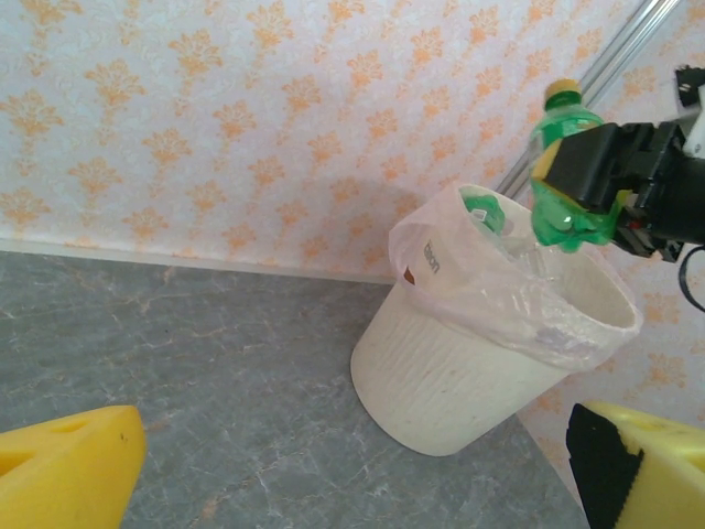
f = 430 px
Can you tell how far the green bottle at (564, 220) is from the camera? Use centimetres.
Estimated at 36.5 cm.
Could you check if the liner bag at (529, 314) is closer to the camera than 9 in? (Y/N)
N.
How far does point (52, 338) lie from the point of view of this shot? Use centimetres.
About 46.1 cm from the camera.
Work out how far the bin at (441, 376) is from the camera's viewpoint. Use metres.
0.509 m.
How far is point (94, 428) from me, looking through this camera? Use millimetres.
Somewhere near 80 mm.
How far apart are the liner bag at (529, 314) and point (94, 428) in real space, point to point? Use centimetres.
Looks like 41.0 cm.
